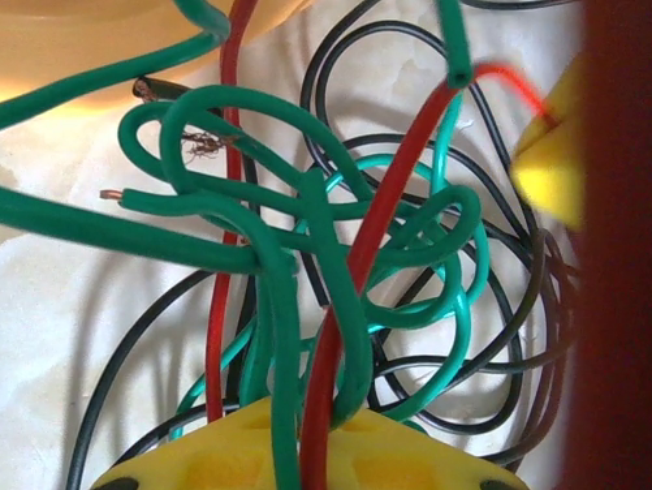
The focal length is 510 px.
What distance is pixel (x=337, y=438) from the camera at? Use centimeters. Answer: The depth is 7.5 centimeters.
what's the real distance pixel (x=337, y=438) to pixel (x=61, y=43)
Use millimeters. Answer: 87 millimeters
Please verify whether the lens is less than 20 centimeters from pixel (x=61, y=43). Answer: Yes
